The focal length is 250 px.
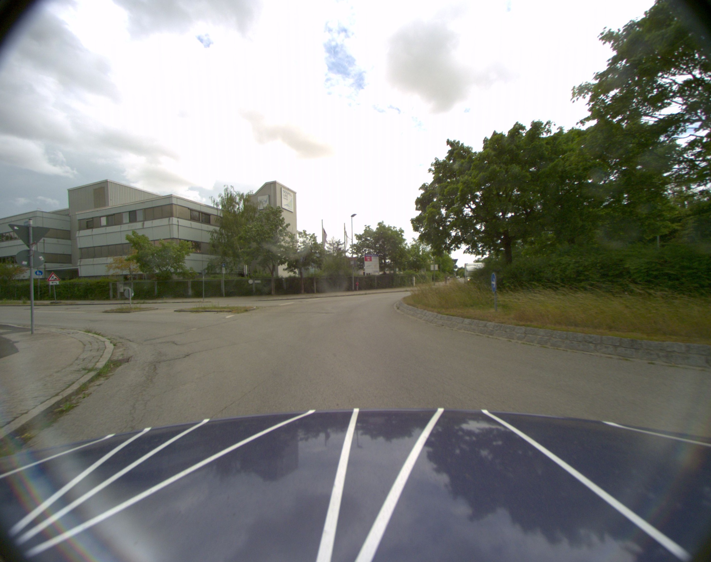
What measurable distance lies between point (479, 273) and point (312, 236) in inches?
604

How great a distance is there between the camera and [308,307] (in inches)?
579

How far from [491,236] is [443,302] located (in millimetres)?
9044

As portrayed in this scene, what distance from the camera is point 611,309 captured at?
201 inches

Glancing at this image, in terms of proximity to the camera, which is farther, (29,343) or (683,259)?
(29,343)

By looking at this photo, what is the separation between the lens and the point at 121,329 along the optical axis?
9746 millimetres

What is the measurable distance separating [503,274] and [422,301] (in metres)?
3.49

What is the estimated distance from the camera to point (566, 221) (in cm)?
1023

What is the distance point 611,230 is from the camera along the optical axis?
1487 centimetres

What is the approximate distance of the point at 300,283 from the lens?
25469 millimetres

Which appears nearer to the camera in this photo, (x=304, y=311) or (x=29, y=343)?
(x=29, y=343)

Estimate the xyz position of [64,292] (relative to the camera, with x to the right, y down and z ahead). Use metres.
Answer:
(-31.45, 0.97, 26.83)

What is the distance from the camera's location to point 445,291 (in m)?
10.5

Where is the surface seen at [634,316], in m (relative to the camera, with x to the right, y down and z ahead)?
(5.14, 0.60, 4.63)

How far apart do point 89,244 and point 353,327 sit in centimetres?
5046

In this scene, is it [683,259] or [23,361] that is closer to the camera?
[23,361]

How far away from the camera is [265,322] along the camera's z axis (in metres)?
9.96

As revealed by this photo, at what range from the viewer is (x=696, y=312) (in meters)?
4.34

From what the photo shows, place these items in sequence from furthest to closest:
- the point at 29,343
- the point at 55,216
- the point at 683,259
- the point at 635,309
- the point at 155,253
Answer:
the point at 55,216 → the point at 155,253 → the point at 29,343 → the point at 683,259 → the point at 635,309

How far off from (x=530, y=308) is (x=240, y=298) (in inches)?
892

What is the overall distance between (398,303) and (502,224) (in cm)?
538

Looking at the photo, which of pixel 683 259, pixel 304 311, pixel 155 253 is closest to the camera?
pixel 683 259

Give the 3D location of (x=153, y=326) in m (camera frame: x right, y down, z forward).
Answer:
(-8.05, 1.71, 9.89)
